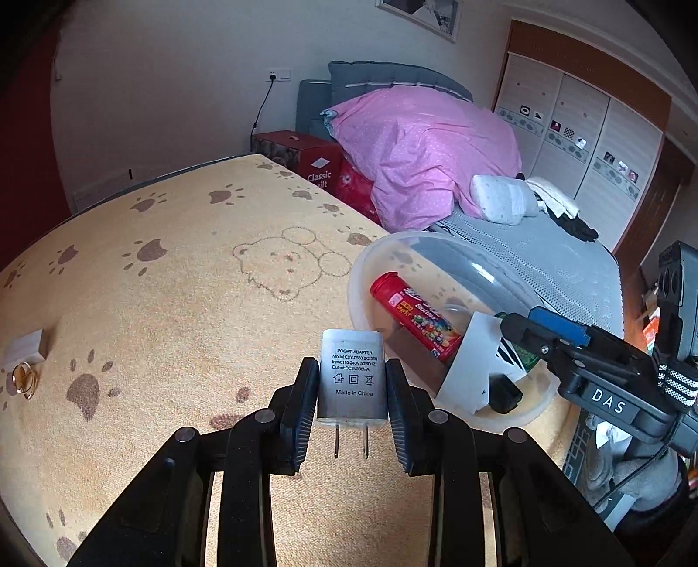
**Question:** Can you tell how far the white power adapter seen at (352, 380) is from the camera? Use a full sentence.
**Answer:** Relative to the camera, the white power adapter seen at (352, 380) sits at a depth of 4.3 inches.

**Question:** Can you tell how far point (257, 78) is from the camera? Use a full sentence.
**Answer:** Relative to the camera, point (257, 78) sits at a depth of 44.2 inches.

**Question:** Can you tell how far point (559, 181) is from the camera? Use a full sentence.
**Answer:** Relative to the camera, point (559, 181) sits at a depth of 91.5 inches.

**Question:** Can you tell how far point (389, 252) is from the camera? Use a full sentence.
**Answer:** Relative to the camera, point (389, 252) sits at a depth of 12.2 inches.

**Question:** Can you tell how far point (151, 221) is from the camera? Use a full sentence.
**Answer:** Relative to the camera, point (151, 221) sits at a depth of 11.0 inches.

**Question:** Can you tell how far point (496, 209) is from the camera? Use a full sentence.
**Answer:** Relative to the camera, point (496, 209) sits at a depth of 43.3 inches.

